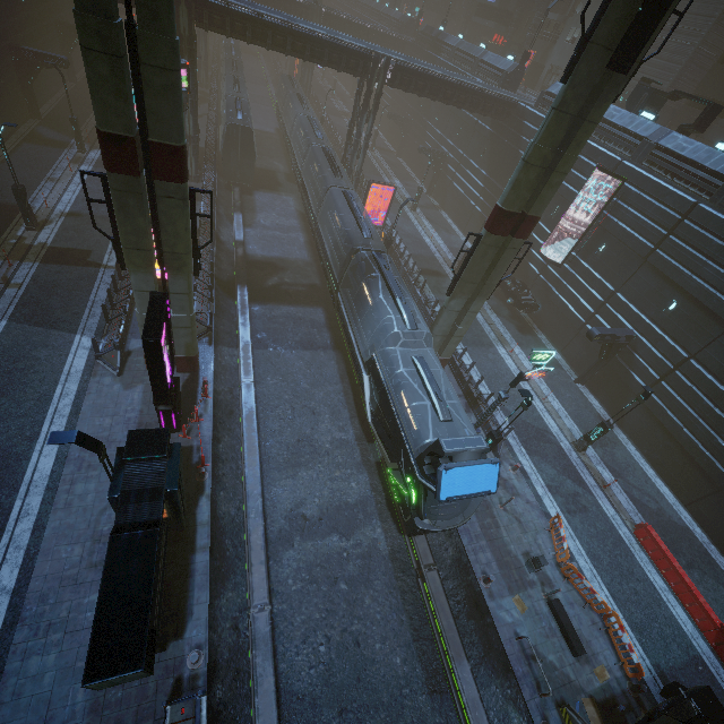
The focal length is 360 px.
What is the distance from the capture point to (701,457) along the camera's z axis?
1958 centimetres

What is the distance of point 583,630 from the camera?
14375mm

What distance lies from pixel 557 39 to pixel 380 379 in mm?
53555

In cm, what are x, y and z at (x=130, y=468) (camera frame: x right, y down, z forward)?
(-676, 312, 1057)

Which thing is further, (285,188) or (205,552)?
(285,188)

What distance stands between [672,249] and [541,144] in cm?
1360

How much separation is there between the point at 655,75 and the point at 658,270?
925 inches

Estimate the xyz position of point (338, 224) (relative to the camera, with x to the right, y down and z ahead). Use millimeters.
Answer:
(-1475, -8745, 23031)

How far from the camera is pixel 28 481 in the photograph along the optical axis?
1270cm

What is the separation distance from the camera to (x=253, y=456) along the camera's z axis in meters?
16.0

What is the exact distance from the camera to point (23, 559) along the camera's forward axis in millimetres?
11250

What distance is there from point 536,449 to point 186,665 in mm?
18342

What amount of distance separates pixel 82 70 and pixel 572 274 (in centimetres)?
5655

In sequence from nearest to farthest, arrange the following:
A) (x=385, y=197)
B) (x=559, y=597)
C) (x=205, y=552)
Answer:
(x=205, y=552), (x=559, y=597), (x=385, y=197)

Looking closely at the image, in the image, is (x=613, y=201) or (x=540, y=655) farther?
(x=613, y=201)

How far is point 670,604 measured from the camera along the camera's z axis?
53.0ft

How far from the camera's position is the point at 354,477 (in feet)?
57.0

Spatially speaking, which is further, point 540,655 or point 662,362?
point 662,362

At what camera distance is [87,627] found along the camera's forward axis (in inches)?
418

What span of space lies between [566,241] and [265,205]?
25850 millimetres

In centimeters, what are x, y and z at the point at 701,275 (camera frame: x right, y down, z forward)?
(1840, -468, 1959)

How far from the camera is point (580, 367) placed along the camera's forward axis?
26.4 meters

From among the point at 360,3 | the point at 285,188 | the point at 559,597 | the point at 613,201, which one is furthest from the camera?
the point at 360,3
